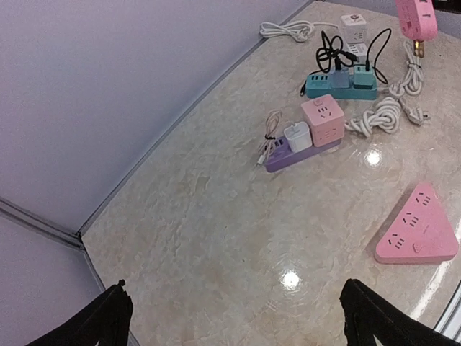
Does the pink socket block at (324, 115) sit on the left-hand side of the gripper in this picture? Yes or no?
no

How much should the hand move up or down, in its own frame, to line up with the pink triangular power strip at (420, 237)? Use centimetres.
12.5 centimeters down

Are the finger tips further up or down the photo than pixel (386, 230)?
down

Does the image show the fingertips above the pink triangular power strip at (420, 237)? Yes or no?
no

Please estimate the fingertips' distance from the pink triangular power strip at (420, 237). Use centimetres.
about 34.1 centimeters

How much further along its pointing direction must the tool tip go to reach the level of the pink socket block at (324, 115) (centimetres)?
about 33.1 centimeters

